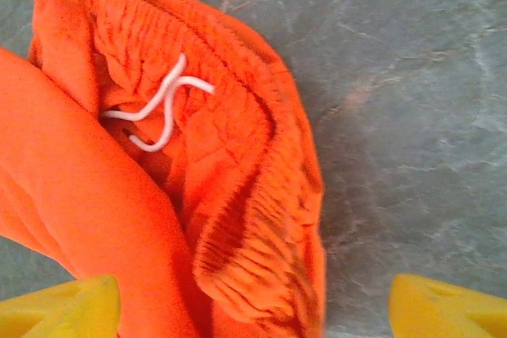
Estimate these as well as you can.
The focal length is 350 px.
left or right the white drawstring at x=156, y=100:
left
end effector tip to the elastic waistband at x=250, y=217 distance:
3.2 cm
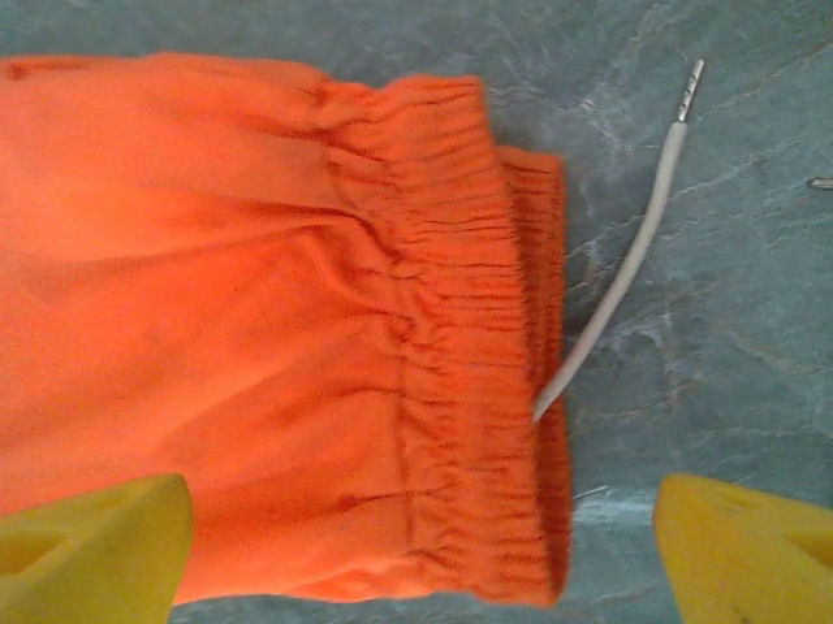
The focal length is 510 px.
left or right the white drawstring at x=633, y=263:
right
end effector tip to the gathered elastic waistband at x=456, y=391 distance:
5.8 cm
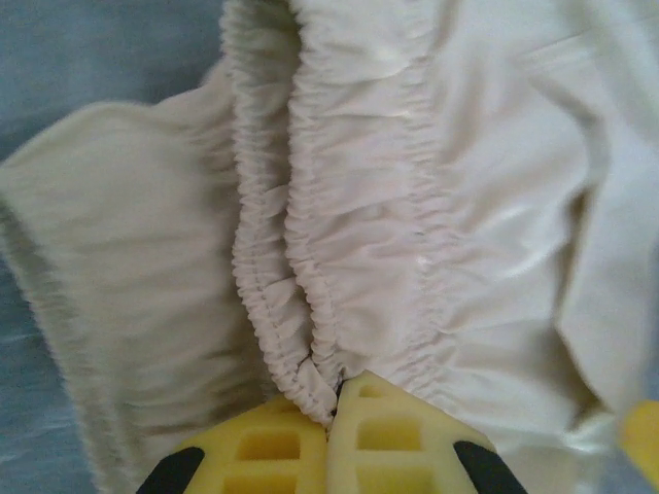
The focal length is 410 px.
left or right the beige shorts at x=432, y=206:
right
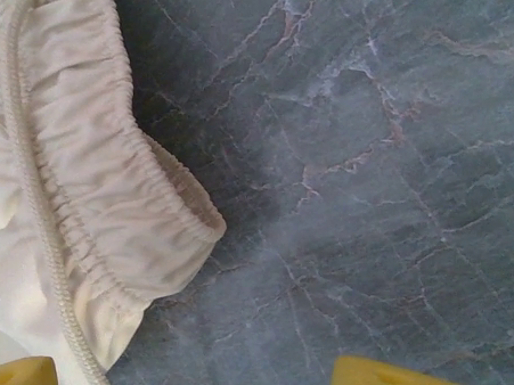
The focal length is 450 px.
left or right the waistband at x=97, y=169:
left
